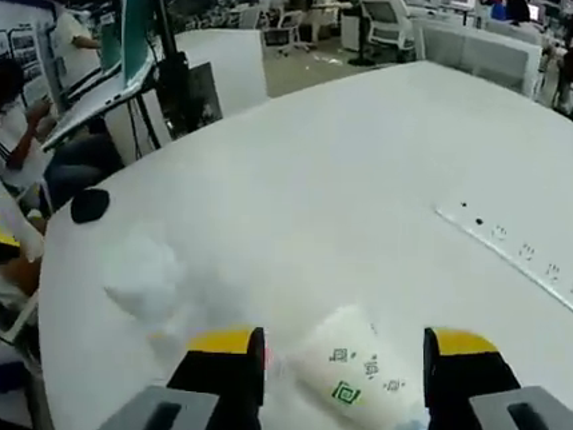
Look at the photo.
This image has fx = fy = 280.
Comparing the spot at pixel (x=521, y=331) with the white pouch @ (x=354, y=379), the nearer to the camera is the white pouch @ (x=354, y=379).
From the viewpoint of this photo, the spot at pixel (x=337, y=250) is 30.7 cm away.
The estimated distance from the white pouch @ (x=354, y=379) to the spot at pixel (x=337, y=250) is 16.7 cm.
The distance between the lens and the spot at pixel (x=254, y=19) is 260.0 cm.
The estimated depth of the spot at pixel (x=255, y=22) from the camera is 259.0 cm.
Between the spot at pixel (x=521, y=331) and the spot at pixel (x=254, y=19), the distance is 338.3 cm.
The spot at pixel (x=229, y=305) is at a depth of 28.0 cm.
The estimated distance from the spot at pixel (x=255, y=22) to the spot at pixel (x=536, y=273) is 329.2 cm.
